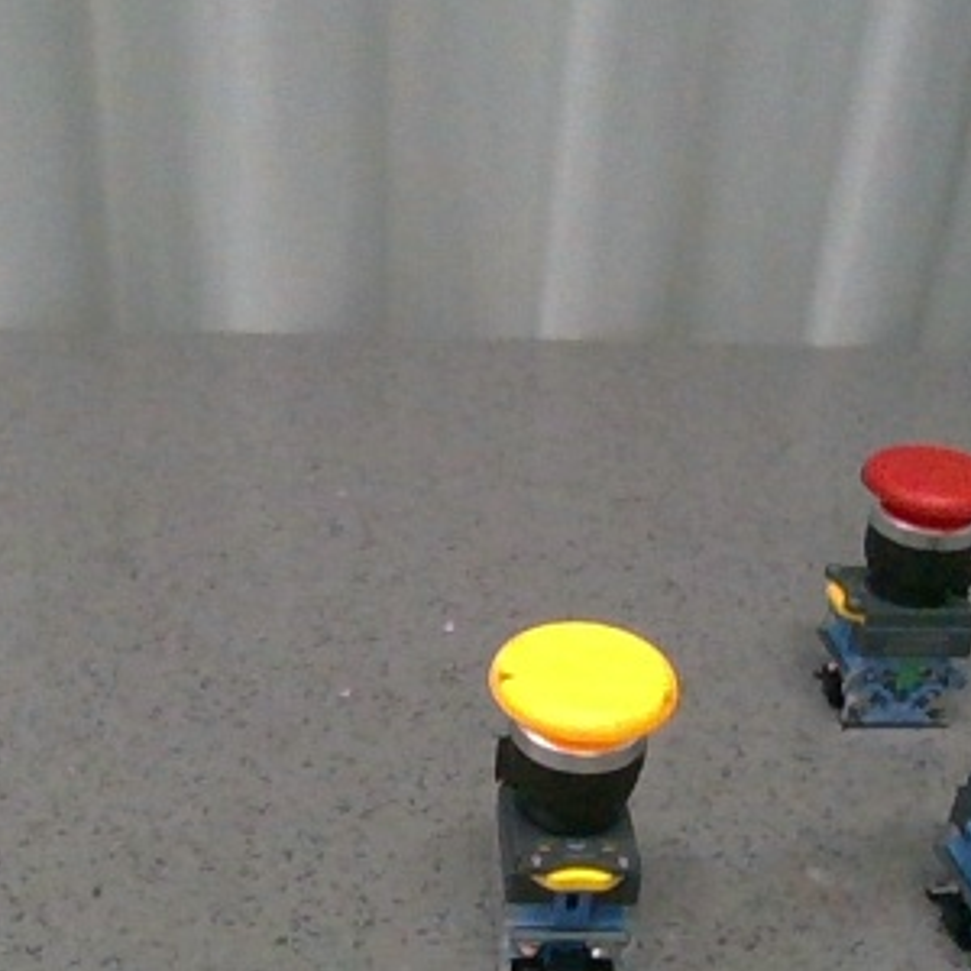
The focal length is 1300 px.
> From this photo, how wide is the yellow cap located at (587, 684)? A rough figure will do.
0.04 meters
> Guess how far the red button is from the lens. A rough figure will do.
0.34 meters
